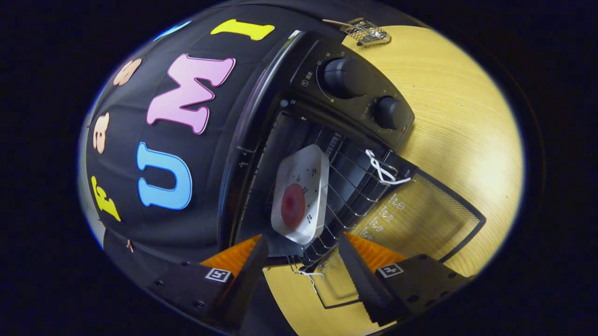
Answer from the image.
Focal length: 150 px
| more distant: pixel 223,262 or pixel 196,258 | pixel 196,258 |
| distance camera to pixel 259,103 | 8 centimetres |
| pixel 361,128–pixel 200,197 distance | 66 centimetres |
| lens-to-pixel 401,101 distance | 11 centimetres |
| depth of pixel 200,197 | 54 centimetres |
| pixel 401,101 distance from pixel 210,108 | 58 centimetres |
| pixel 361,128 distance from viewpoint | 12 centimetres |
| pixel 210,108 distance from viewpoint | 44 centimetres |
